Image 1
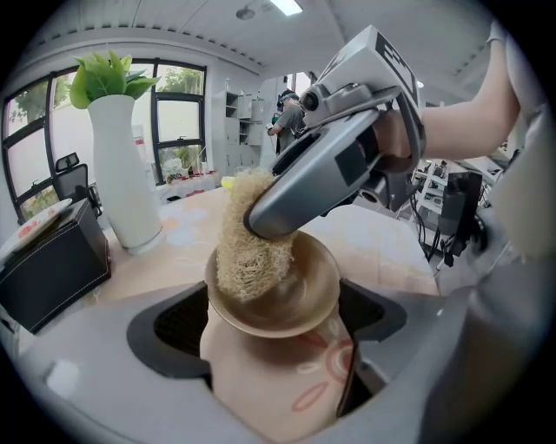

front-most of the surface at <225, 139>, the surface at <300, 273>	surface at <300, 273>
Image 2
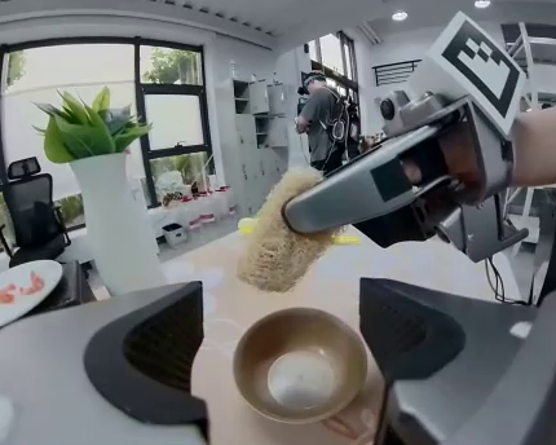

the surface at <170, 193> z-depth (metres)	2.3
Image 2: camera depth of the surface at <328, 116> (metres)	1.3
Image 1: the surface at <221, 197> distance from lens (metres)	0.3
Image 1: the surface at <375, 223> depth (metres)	0.3
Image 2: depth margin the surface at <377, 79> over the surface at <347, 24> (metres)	4.4
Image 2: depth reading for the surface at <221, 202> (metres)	2.5
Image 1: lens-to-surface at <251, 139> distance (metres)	2.3
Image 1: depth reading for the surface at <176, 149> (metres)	1.9
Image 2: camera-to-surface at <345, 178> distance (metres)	0.1
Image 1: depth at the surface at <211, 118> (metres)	1.9
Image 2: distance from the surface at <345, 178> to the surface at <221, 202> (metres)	2.5
